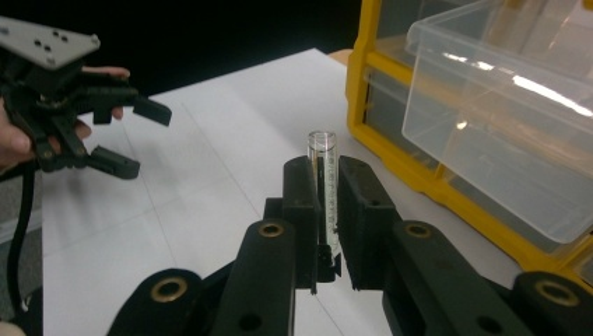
Judging from the image, how far is point (241, 182) from point (361, 179)?
[A] 11.2 in [B] 17.8 in [C] 28.3 in
[A]
Give me the direct distance from point (491, 108) to point (451, 188).
[A] 6.7 in [B] 3.7 in
[A]
Check whether point (491, 108) lies at a greater depth than point (479, 268).
[A] No [B] Yes
[A]
In this picture, how far from the camera is point (326, 301)?
[A] 10.0 in [B] 6.0 in
[A]
What distance is point (361, 179) from the camera at?
[A] 14.2 in [B] 7.0 in [C] 3.4 in [D] 1.7 in
[C]
